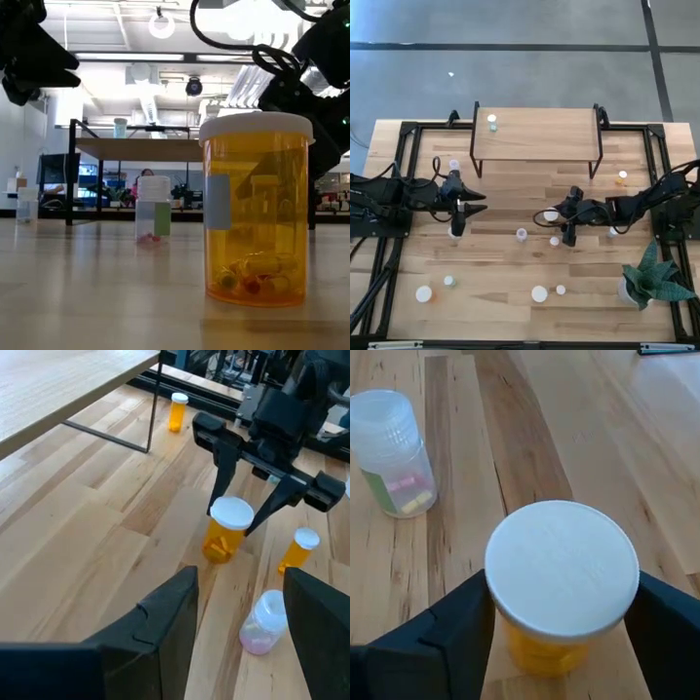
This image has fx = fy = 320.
Do you know how far the fingertips are from the whitish bottle at (263,622), in meters? Round it.
Answer: ~0.17m.
